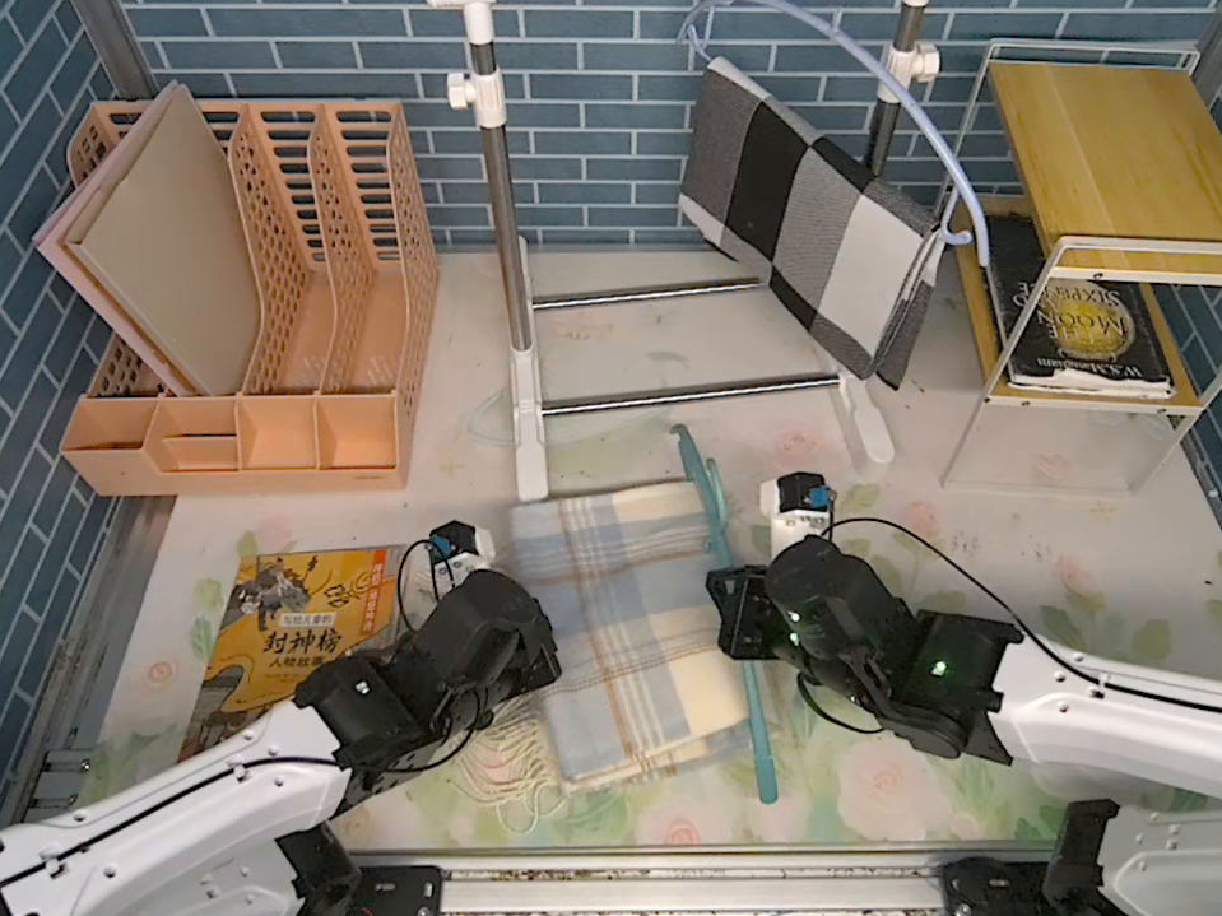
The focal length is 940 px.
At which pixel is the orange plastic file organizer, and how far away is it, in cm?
(342, 312), 105.6 cm
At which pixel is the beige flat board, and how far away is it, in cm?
(176, 259), 101.8 cm
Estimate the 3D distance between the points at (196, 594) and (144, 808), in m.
0.478
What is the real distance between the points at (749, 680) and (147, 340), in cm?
64.8
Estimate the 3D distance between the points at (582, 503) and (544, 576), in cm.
8.5
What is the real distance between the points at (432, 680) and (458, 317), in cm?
59.2
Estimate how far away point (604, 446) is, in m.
1.037
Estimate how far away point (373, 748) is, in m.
0.576
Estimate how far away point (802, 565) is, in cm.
63.7
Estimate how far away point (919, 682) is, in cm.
60.5
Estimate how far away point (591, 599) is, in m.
0.869
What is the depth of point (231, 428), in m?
0.963
